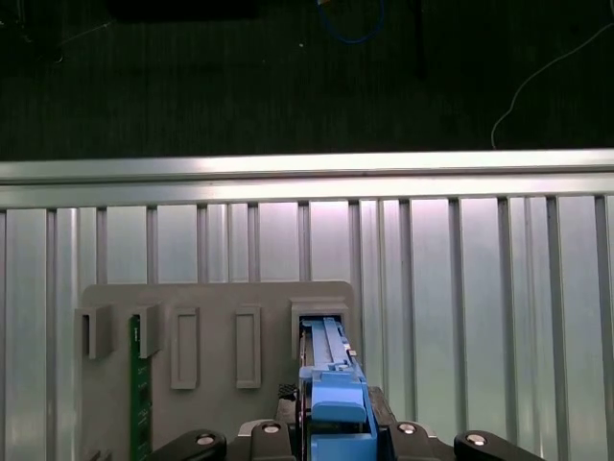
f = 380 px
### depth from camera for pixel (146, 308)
Looks like 26.5cm.

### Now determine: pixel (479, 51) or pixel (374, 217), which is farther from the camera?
It would be pixel (479, 51).

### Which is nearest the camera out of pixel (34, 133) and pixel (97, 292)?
It looks like pixel (97, 292) is nearer.

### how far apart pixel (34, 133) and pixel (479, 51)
132.8cm

